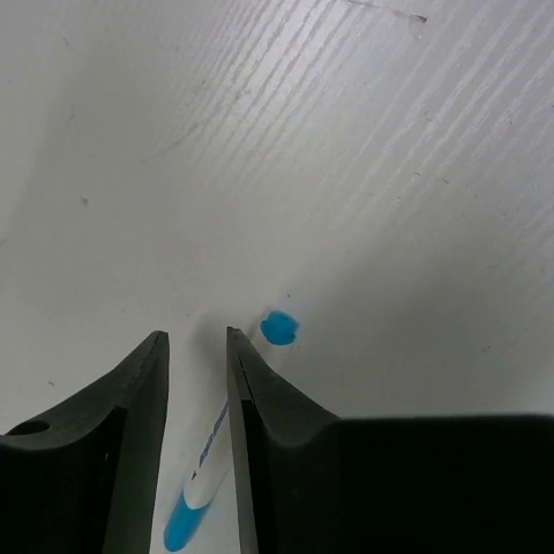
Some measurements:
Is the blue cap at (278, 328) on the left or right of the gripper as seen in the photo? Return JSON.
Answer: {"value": "right"}
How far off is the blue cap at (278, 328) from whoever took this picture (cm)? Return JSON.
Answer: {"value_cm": 16.2}
